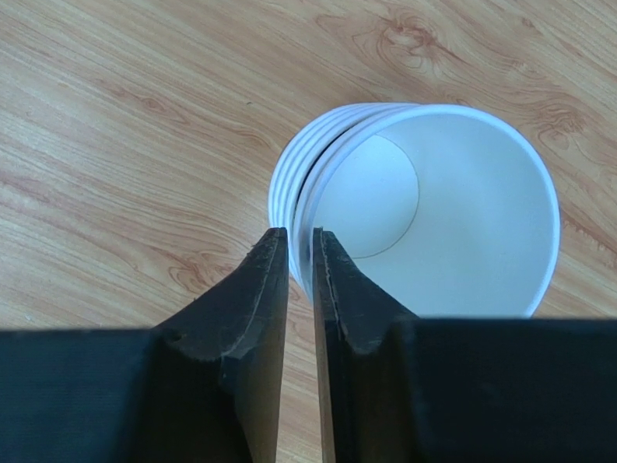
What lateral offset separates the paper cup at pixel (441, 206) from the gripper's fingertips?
With respect to the gripper tips, the lateral displacement of the paper cup at pixel (441, 206) is 0.061 metres right.
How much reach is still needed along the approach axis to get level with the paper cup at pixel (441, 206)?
Along the tool axis, the paper cup at pixel (441, 206) sits beyond the tool tip by 0.048 metres.
